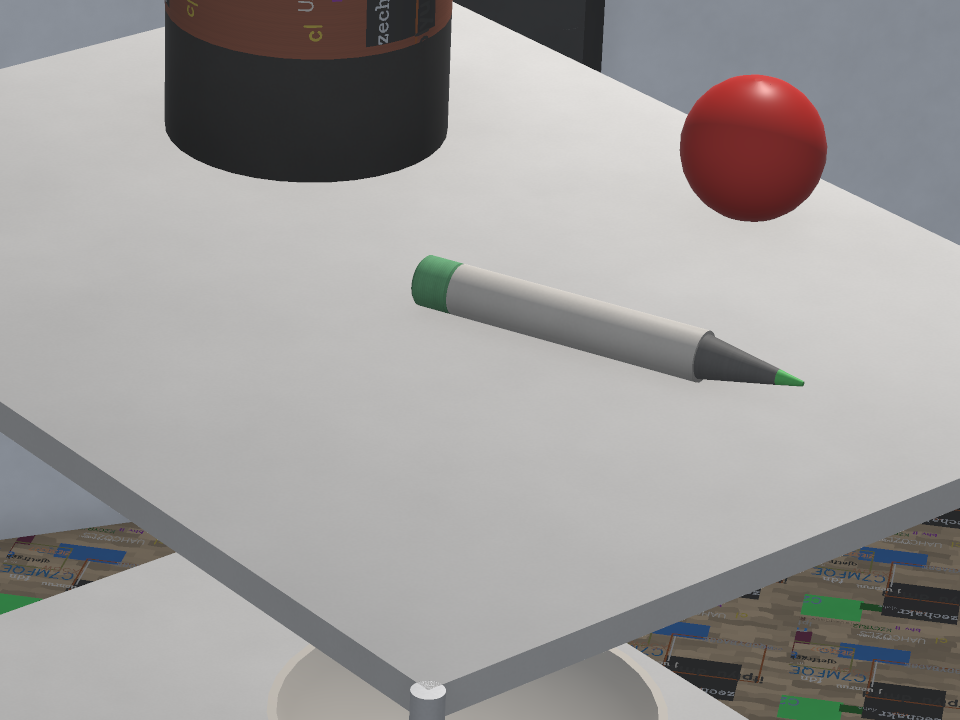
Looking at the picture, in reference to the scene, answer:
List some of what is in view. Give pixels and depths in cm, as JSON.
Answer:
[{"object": "marker", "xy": [587, 324], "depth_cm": 106.9}]

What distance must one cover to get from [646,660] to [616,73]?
2.606 m

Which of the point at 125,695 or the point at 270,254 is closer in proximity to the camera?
the point at 270,254

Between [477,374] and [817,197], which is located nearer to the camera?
[477,374]

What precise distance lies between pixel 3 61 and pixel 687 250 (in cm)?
258.7

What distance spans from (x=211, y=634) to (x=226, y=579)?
355 millimetres

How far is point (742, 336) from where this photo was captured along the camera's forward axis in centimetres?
109.1

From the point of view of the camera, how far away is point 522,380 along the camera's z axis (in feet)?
3.482

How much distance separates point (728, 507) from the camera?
100.1cm

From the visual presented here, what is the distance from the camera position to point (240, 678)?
4.264 feet

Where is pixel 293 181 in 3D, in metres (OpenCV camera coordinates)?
(-0.056, -0.054, 1.173)

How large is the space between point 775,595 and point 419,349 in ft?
9.188

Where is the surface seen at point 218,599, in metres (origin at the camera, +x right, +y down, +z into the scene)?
(-0.090, 0.083, 1.346)

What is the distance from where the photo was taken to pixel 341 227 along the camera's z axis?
3.759 ft

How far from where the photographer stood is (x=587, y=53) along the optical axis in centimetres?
377.1

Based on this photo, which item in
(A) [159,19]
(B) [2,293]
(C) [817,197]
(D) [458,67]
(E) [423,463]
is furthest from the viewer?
(A) [159,19]

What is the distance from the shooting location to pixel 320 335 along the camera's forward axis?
42.57 inches

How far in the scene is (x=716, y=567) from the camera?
97.3 centimetres
